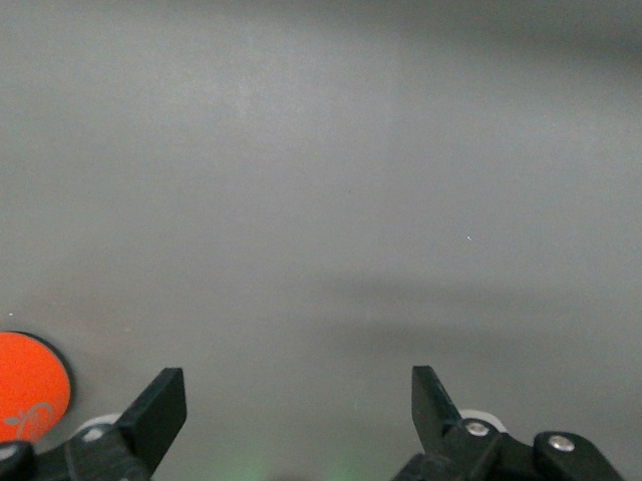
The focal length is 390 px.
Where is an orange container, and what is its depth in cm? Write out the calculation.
Pixel: (30, 385)
Edge pixels: (35, 339), (35, 441)
Apparent size = 441 − 339 = 102 px
True size ≈ 14.6 cm
Distance from the camera = focal length × true size ÷ apparent size = 390 × 14.6 ÷ 102 = 55.8 cm
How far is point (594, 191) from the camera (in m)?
0.574
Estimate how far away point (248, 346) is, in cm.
62.4
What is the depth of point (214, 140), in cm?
56.6
